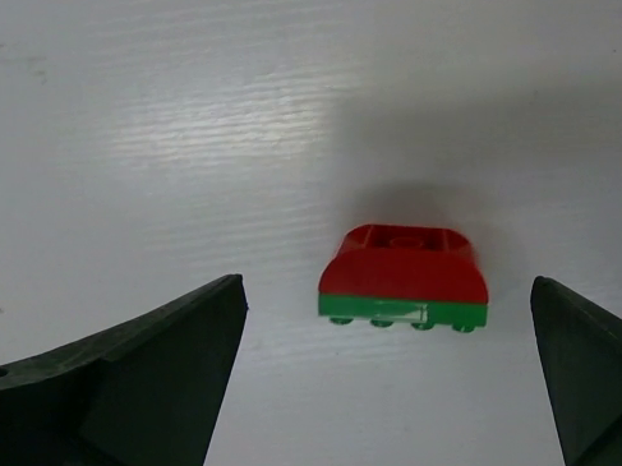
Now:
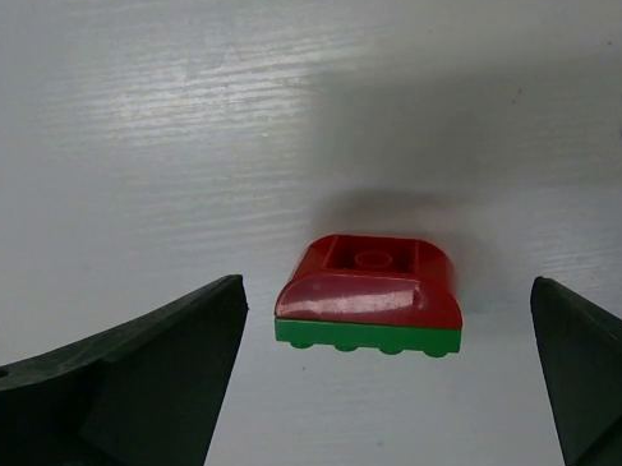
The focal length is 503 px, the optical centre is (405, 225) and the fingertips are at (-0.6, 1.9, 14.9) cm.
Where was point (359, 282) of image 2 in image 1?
[395, 260]
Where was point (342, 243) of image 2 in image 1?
[377, 230]
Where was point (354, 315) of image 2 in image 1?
[391, 291]
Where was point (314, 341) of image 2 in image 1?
[354, 316]
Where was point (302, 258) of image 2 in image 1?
[340, 243]
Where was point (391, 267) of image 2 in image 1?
[423, 248]
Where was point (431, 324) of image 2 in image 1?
[460, 299]
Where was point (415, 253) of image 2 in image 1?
[444, 238]
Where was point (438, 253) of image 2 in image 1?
[464, 239]
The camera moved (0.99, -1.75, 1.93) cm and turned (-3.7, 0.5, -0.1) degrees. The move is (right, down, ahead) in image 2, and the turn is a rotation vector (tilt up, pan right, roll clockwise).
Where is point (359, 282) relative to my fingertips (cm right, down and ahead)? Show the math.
Match in image 1: (395, 260)
Lens distortion: small
With the camera's turn undone = (395, 260) rotated by (3.7, -0.5, 0.1) degrees = (391, 227)
Parallax in y = 227 - 282 = -55 px
Pixels from centre = 227 - 225 = 2 px
Depth = (focal length · move down - pixels from centre · move ahead) / parallax = (503 · (-1.75) - 2 · 1.93) / (-55) = (-880.25 - 3.86) / (-55) = -884.11 / (-55) = 16.1 cm
Right of the camera = (x - centre x) · depth / focal length = (359 - 405) · 16.1 / 503 = -1.5 cm
Down from the camera = (y - centre y) · depth / focal length = (282 - 225) · 16.1 / 503 = 1.8 cm
Offset = (right, down, depth) - fingertips = (-1.5, 1.8, 16.1) - (-0.6, 1.9, 14.9) = (-0.9, -0.1, 1.2) cm
If I closed now, would that point be between the fingertips? maybe
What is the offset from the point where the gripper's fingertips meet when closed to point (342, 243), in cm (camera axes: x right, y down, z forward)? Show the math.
Match in image 1: (377, 230)
Lens distortion: small
With the camera's turn undone = (377, 230) rotated by (3.7, -0.5, 0.1) degrees = (373, 197)
Parallax in y = 197 - 243 = -46 px
Pixels from centre = 197 - 225 = -28 px
Depth = (focal length · move down - pixels from centre · move ahead) / parallax = (503 · (-1.75) - (-28) · 1.93) / (-46) = (-880.25 - (-54.04)) / (-46) = -826.21 / (-46) = 18.0 cm
Right of the camera = (x - centre x) · depth / focal length = (342 - 405) · 18.0 / 503 = -2.3 cm
Down from the camera = (y - centre y) · depth / focal length = (243 - 225) · 18.0 / 503 = 0.6 cm
Offset = (right, down, depth) - fingertips = (-2.3, 0.6, 18.0) - (-0.6, 1.9, 14.9) = (-1.7, -1.3, 3.1) cm
If I closed now, would that point be between the fingertips? no
